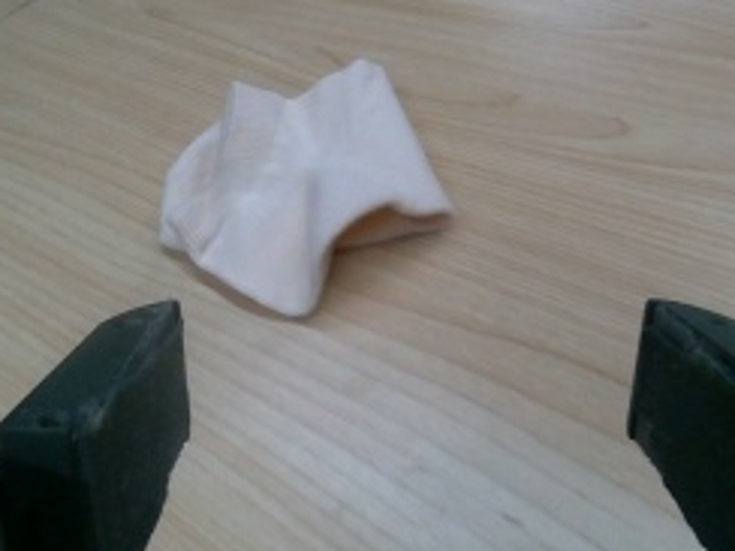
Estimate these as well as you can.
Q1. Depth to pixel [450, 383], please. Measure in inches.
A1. roughly 7 inches

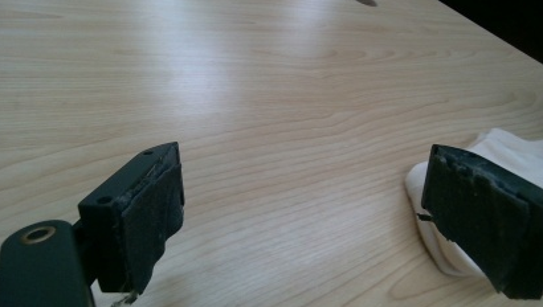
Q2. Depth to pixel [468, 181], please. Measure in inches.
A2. roughly 3 inches

